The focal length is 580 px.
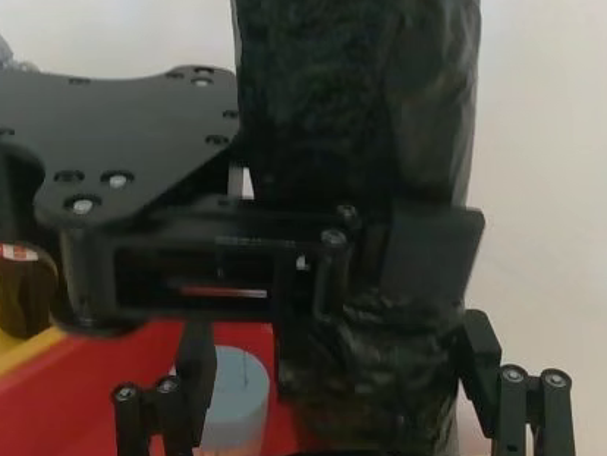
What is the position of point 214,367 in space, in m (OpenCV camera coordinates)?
(-0.025, 0.039, 0.166)

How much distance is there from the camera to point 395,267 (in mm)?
121

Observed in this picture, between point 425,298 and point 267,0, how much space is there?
70mm

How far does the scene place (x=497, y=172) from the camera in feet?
0.82

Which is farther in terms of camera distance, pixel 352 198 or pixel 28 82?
pixel 28 82

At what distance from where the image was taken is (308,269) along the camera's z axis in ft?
0.39

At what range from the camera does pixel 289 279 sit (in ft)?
0.39

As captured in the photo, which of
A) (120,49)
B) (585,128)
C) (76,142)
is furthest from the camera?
(120,49)

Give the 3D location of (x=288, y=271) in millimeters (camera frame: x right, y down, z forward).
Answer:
(-3, 9, 118)

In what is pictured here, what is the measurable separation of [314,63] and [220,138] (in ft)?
0.12

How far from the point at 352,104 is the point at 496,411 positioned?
0.09m

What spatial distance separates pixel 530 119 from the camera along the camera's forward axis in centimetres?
23.3

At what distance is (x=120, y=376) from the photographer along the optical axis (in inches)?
13.96

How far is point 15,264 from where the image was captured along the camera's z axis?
36.8 cm

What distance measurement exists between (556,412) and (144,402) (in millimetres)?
101

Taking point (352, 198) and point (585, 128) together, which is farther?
point (585, 128)

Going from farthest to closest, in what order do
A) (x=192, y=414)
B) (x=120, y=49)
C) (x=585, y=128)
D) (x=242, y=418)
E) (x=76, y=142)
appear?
(x=120, y=49) → (x=242, y=418) → (x=585, y=128) → (x=192, y=414) → (x=76, y=142)

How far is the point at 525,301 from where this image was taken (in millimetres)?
266

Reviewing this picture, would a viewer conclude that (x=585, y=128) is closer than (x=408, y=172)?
No

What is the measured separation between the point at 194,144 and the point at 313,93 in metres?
0.04

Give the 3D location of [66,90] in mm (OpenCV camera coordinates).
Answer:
(-62, -36, 149)

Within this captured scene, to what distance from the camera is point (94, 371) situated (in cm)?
33.3
